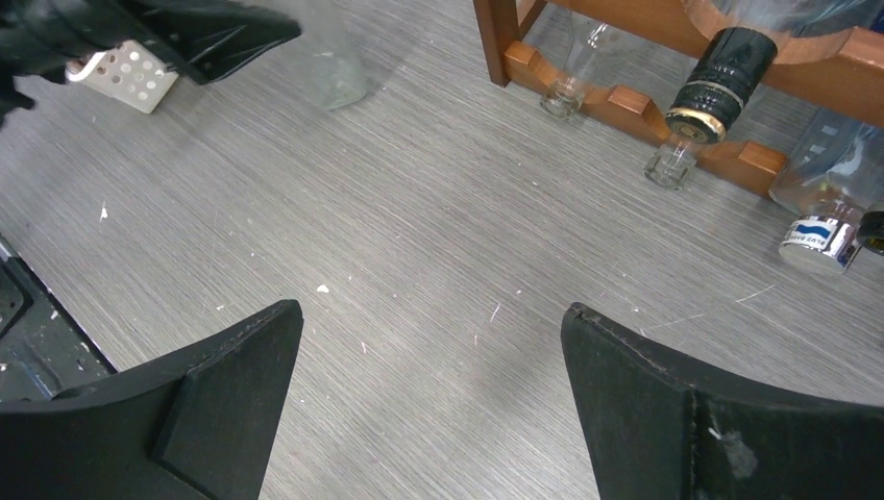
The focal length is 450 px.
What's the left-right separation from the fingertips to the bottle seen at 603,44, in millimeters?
I'd say 126 millimeters right.
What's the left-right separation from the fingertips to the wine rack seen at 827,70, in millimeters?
I'd say 185 millimeters right.
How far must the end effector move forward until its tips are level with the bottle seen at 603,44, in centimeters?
Approx. 24.7 centimeters.
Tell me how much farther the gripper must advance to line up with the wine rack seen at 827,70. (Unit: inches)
4.6 inches more.
